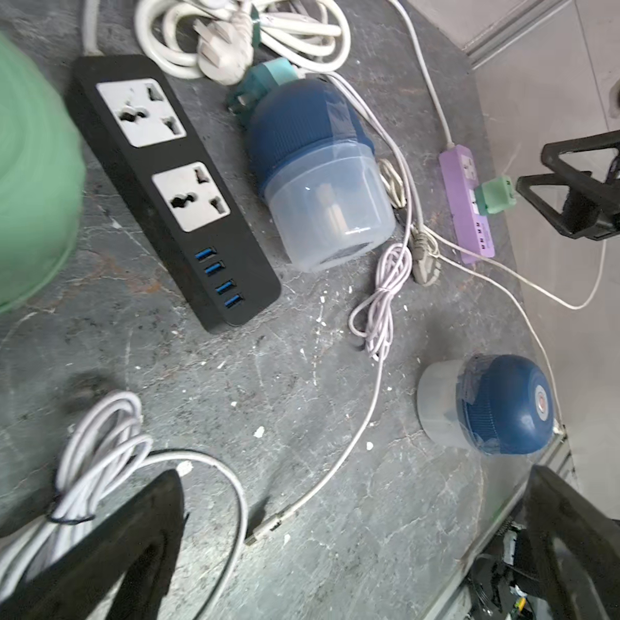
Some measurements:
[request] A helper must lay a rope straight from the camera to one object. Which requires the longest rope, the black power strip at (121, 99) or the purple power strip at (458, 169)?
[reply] the purple power strip
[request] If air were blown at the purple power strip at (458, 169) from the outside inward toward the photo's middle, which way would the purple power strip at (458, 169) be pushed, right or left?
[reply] left
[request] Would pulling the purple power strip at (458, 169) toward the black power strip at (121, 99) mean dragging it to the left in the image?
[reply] yes
